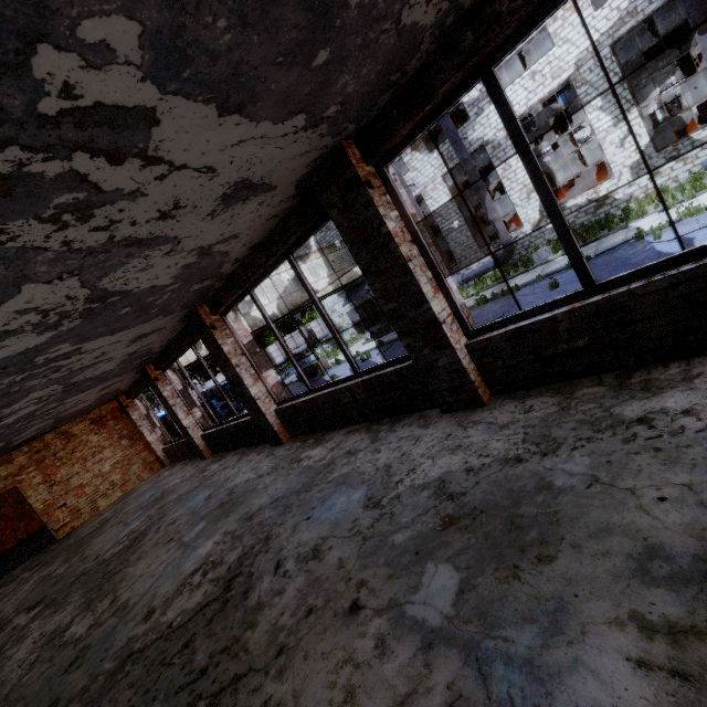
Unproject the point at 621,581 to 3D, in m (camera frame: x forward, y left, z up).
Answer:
(1.65, -1.25, -1.06)

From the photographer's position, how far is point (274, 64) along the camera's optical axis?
2.13m

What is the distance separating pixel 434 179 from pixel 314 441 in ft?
69.1

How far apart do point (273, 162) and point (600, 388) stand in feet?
11.7

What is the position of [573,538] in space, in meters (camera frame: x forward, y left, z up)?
(1.97, -1.23, -1.03)

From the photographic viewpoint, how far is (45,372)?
5414 mm

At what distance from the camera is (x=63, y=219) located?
2.38 metres

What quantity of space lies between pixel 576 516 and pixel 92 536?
11.3 m

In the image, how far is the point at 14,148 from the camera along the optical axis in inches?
67.4

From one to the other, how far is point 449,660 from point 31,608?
822 centimetres

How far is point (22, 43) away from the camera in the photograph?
133cm

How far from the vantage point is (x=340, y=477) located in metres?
4.30

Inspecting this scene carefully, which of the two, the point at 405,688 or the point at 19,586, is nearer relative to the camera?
the point at 405,688

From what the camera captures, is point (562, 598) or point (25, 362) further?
point (25, 362)

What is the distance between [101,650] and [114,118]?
190 inches

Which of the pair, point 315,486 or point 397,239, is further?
point 315,486

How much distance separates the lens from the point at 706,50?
13.3m

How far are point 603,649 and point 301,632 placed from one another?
182 cm

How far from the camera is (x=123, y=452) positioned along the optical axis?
43.8 feet

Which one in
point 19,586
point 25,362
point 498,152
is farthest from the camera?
point 498,152

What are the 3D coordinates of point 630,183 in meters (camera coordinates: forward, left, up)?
(17.05, -13.34, 8.18)

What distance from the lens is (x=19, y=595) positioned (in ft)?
24.7

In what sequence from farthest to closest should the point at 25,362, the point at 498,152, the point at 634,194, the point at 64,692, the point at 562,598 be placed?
the point at 498,152, the point at 634,194, the point at 25,362, the point at 64,692, the point at 562,598
